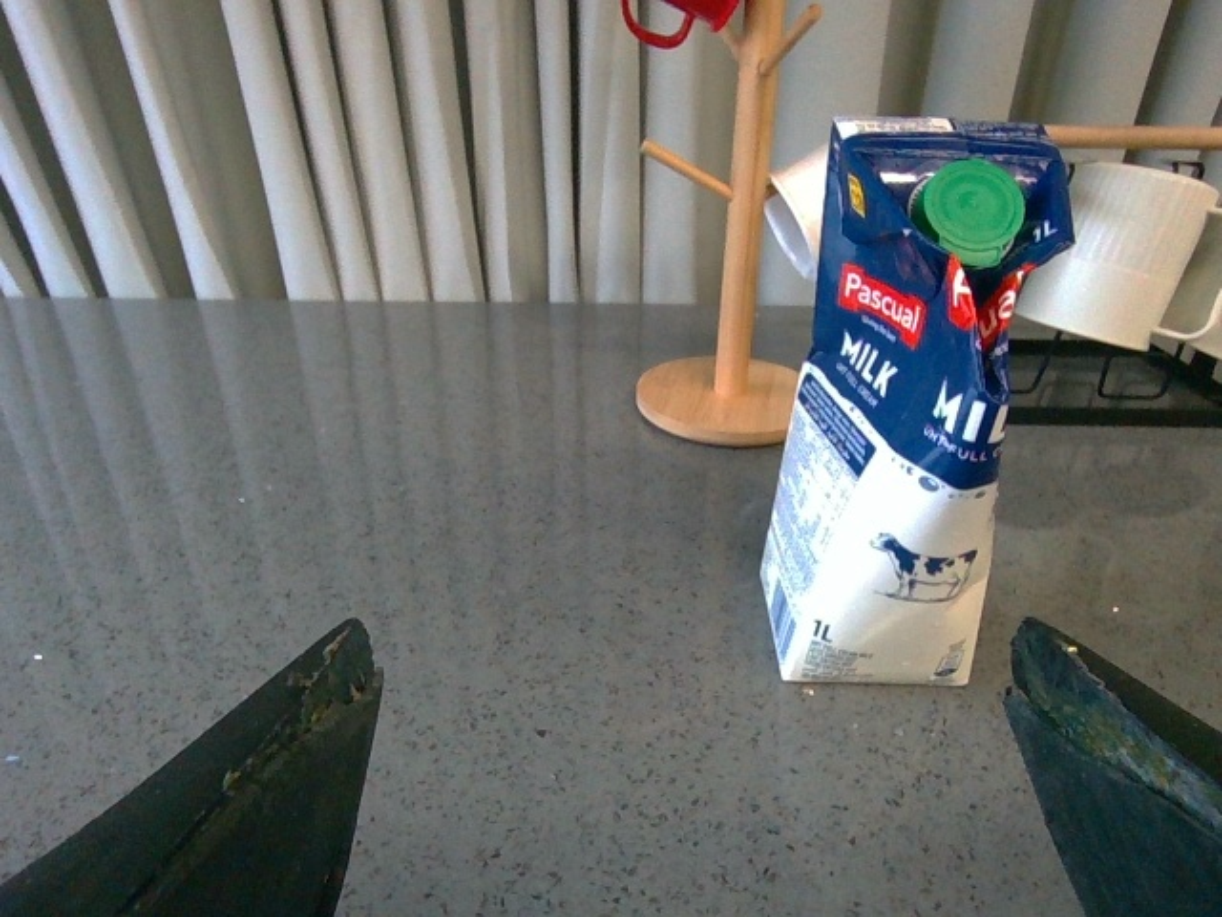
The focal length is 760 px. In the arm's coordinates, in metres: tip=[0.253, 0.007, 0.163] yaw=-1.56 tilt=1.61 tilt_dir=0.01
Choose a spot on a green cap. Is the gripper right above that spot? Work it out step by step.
Green cap: at (969, 209)
Going straight down, the gripper lands: below the picture
Offset right in the picture ≈ 0.098 m
Offset up in the picture ≈ 0.154 m
Picture right, in the arm's axes = (cos(yaw), sin(yaw)) = (cos(-1.56), sin(-1.56)) = (0.011, -1.000)
Picture up, in the arm's axes = (-sin(yaw), cos(yaw)) = (1.000, 0.011)
Move = offset right · picture right + offset up · picture up = 0.098 · (0.011, -1.000) + 0.154 · (1.000, 0.011) = (0.155, -0.096) m
Goal = tip + move = (0.253, 0.007) + (0.155, -0.096) = (0.408, -0.089) m
Length of the move = √(0.155² + (-0.096)²) = 0.182 m
Lined up (within 0.02 m)? 0.182 ≥ 0.02, so no
